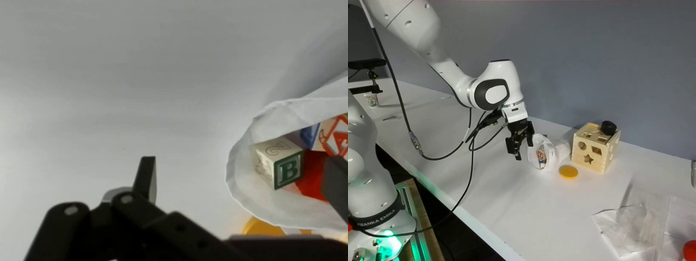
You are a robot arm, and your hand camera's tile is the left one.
[request] How far back from the lens is the white bag @ column 290, row 114 in millimeters? Format: JSON
[reply] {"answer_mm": 231}
[request] How far back from the lens is the spot at pixel column 197, row 183 in millimeters? Format: JSON
[reply] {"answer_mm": 292}
[request] How far back from the lens is the spot at pixel column 17, row 19 in millimeters? Format: JSON
[reply] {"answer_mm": 211}
